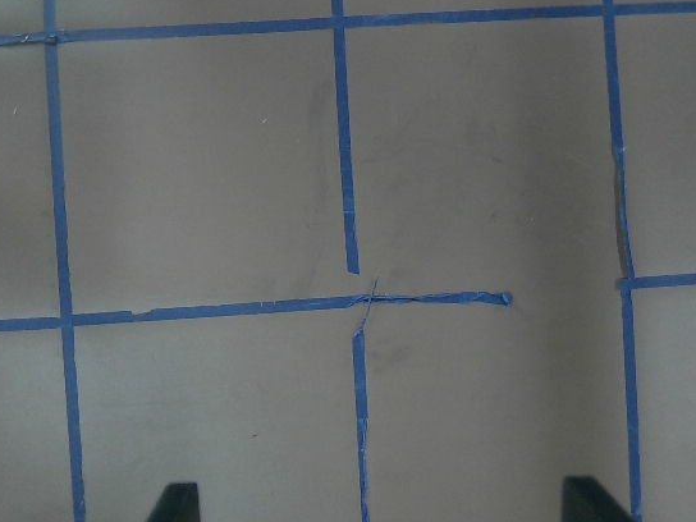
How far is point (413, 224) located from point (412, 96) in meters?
0.109

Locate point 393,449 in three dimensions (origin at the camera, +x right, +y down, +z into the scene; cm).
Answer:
(3.9, 16.3, 51.0)

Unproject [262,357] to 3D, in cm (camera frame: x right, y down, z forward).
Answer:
(-7.3, 8.3, 50.3)

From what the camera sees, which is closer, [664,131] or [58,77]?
[58,77]

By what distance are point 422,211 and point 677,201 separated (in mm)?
225

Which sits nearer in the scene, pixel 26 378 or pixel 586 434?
pixel 26 378

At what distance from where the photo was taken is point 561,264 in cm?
52.2

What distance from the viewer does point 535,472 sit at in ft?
1.704

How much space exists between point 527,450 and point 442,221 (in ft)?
0.702

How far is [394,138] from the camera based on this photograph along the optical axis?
0.513 metres

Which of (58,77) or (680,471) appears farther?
(680,471)

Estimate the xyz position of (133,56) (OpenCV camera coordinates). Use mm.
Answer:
(-179, -171, 498)

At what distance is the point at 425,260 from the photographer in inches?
20.24

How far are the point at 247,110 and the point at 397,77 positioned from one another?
0.428ft

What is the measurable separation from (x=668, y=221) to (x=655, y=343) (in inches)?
4.23

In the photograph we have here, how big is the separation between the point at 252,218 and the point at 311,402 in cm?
16.5

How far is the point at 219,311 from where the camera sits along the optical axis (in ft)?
1.644

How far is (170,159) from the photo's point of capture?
0.499 meters

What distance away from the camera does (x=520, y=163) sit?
0.521 meters

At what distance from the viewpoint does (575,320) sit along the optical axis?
0.523 meters

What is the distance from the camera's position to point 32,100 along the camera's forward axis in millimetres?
491
